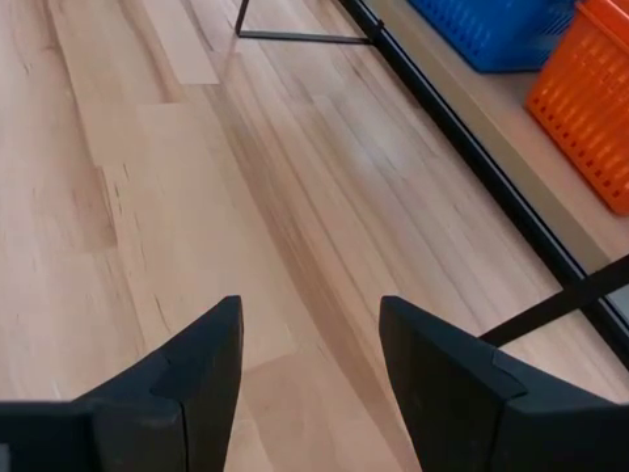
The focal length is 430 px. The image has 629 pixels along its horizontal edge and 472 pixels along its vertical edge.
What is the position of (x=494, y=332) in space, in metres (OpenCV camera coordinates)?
(0.110, 0.059, 0.271)

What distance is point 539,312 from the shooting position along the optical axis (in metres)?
0.246

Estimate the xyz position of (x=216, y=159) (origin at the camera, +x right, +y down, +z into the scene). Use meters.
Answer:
(-0.083, -0.065, 0.355)

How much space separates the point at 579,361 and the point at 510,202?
0.168m

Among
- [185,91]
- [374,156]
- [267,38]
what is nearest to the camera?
[185,91]

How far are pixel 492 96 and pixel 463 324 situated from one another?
0.188 m

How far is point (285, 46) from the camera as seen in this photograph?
50.0cm

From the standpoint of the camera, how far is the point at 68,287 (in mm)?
248

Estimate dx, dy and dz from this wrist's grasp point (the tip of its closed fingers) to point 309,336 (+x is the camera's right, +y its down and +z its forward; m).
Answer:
(-0.005, 0.051, 0.189)

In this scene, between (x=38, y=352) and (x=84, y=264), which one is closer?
(x=38, y=352)

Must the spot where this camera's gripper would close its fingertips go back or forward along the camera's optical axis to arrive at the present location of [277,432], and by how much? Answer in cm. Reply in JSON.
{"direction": "forward", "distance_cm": 14.4}

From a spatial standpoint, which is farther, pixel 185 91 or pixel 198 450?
pixel 185 91

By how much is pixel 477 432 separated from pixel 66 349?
9.17 inches

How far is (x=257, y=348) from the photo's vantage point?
0.911 feet

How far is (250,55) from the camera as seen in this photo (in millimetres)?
463

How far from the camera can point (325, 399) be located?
27.8cm

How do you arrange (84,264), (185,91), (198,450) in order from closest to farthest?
(198,450) → (84,264) → (185,91)

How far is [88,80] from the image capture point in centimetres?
34.8

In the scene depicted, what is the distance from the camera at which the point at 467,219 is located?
0.448 m

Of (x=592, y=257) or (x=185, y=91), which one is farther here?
(x=185, y=91)

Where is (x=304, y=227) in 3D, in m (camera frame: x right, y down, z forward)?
(-0.009, -0.007, 0.352)

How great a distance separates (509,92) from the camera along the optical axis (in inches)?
10.98

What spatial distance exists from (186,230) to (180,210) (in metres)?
0.018

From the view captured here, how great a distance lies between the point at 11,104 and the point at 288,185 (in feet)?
0.739

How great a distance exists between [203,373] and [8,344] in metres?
0.217

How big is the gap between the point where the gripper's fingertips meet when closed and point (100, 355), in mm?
183

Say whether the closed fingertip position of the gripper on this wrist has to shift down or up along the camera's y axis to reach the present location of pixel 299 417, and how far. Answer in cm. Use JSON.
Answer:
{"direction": "down", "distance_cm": 9.4}
